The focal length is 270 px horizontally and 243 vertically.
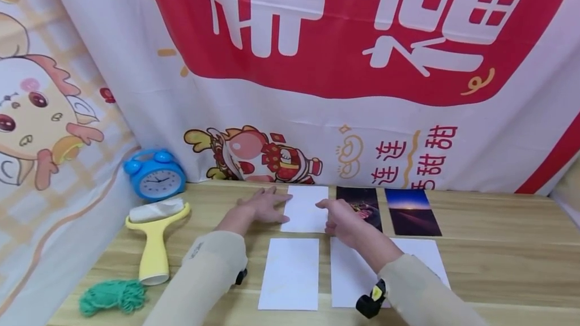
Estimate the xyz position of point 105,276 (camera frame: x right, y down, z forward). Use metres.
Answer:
(-0.339, 0.235, 0.547)

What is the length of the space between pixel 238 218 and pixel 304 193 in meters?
0.233

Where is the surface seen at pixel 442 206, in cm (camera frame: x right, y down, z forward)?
(37.1, 11.9, 62.3)

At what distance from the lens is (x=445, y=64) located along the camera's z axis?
1.523 ft

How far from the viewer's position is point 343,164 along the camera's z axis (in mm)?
646

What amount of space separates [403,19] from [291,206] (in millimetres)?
474

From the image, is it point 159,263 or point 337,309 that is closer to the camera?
point 337,309

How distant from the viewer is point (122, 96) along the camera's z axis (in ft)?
1.924

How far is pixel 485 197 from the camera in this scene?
0.641 metres

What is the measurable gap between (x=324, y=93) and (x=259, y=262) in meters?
0.388

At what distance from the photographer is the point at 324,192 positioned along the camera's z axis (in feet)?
2.262

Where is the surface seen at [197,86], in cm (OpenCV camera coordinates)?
(-18.4, -17.1, 57.9)

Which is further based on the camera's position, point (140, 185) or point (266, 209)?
point (140, 185)

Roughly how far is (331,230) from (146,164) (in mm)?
443

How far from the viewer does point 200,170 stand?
2.429 feet

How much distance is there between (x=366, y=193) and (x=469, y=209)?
25.0cm

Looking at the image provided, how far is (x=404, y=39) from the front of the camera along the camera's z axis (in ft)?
1.492

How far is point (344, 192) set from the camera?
67.9 centimetres

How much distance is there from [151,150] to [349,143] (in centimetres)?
44.8

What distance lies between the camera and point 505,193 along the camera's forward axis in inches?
25.28

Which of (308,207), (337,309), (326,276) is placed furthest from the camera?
(308,207)

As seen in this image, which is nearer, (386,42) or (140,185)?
(386,42)

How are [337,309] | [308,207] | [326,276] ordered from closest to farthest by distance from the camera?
[337,309] < [326,276] < [308,207]
